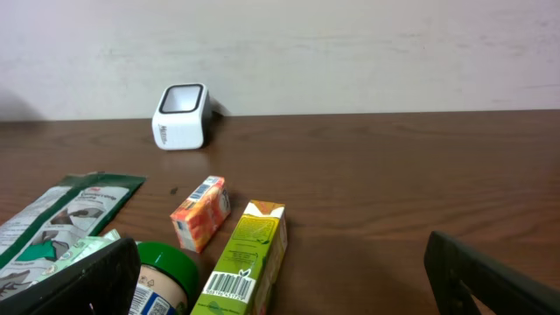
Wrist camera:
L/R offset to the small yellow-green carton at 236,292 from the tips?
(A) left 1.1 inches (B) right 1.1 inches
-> (A) left 1.1 inches
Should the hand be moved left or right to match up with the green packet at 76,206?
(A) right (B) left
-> (B) left
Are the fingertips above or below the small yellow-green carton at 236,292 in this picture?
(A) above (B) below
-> (A) above
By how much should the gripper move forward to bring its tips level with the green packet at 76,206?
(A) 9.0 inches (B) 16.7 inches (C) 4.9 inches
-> (A) 9.0 inches
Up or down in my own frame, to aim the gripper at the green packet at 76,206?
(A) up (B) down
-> (B) down
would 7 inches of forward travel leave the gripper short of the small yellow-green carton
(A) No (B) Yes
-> (A) No
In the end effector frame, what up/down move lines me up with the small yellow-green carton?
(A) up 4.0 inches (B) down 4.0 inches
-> (B) down 4.0 inches
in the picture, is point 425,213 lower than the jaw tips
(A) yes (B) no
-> (B) no
